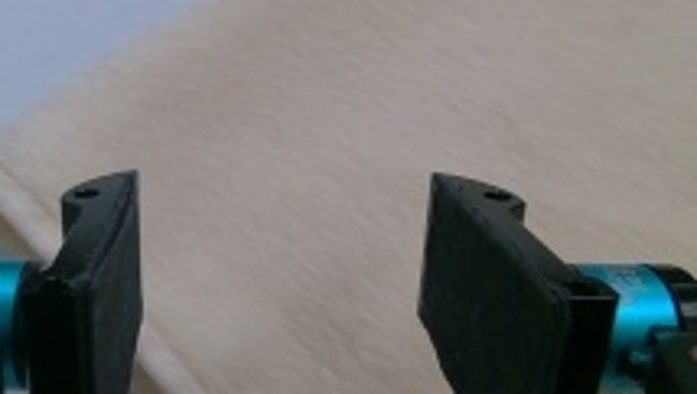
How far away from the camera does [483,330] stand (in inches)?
3.64

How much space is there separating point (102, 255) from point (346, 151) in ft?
0.382

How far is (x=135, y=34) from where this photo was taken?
20.7 centimetres

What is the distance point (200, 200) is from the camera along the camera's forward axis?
0.171m

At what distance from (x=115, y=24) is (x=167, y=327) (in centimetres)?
10.5

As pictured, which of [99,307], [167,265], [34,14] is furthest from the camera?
[34,14]

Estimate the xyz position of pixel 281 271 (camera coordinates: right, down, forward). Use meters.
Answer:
(-0.016, 0.018, 0.166)

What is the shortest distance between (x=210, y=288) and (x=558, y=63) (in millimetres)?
127

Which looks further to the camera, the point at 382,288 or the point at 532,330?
the point at 382,288

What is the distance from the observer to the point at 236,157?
18.0 cm

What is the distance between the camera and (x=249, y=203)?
0.173 metres

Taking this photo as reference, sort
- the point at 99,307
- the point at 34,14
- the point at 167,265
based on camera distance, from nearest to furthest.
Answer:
the point at 99,307
the point at 167,265
the point at 34,14

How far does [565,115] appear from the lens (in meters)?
0.212

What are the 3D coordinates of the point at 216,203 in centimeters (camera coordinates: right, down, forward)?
(-3.3, 0.2, 17.1)

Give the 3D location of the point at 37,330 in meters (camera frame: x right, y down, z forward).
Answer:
(-0.032, 0.014, 0.069)

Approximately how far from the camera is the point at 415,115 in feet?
0.659

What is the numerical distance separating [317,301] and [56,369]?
97 mm

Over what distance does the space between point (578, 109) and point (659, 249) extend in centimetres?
4.6

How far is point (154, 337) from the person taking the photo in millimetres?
148

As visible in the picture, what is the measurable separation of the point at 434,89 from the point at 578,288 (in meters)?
0.134

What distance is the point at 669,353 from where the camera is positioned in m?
0.075

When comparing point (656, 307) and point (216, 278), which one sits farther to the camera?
point (216, 278)

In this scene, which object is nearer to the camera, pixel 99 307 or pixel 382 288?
pixel 99 307
